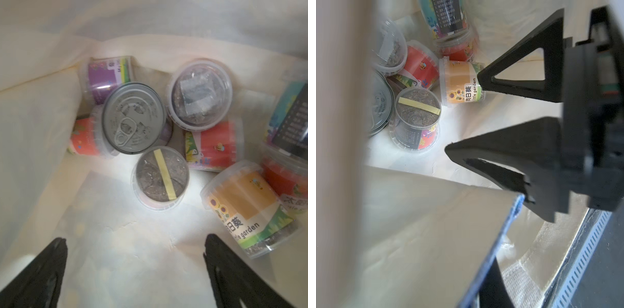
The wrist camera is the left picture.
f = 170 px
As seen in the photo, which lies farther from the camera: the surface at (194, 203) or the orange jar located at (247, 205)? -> the surface at (194, 203)
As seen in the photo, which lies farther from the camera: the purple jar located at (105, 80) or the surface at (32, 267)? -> the purple jar located at (105, 80)
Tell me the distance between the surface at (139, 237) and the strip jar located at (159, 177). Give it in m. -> approx. 0.083 m
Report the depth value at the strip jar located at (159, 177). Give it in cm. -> approx. 18.7 cm
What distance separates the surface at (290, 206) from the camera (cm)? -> approx. 18.6 cm
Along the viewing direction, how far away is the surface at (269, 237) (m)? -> approx. 0.161 m
